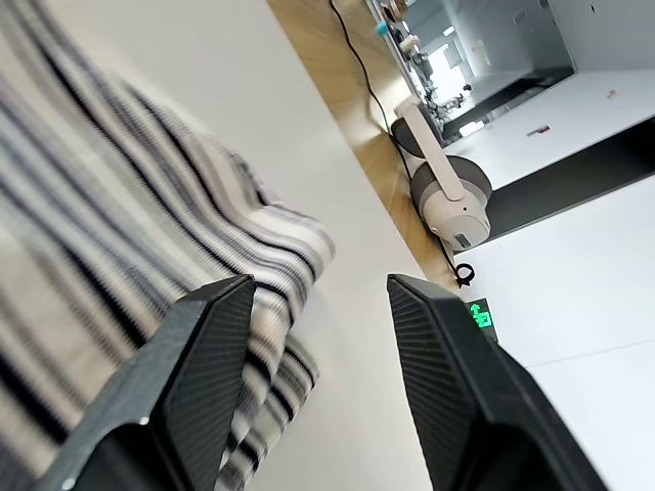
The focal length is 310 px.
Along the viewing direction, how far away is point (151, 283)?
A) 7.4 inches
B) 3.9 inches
B
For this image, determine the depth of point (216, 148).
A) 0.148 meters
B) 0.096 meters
A
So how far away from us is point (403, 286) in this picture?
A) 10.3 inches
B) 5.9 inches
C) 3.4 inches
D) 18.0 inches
C
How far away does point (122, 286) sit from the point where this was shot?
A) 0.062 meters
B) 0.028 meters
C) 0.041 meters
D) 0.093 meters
D
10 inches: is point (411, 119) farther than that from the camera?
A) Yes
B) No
A
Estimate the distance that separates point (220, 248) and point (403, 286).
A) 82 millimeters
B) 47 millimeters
A
